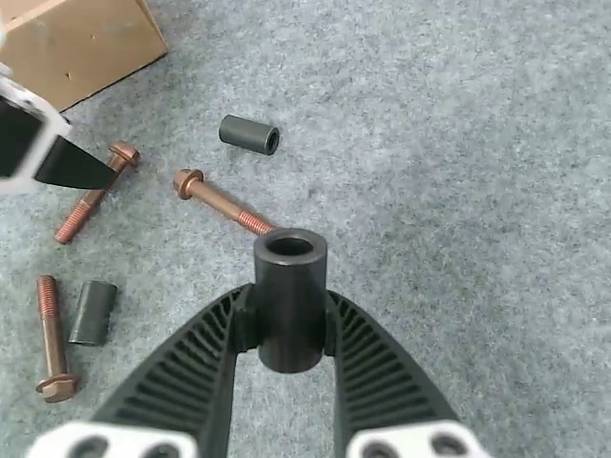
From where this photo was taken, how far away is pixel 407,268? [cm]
23.5
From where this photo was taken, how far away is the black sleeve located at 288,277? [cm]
11.2
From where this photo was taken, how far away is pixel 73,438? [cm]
7.2
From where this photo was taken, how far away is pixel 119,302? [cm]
25.3
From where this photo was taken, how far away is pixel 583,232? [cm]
22.8
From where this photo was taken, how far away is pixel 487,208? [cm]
24.1
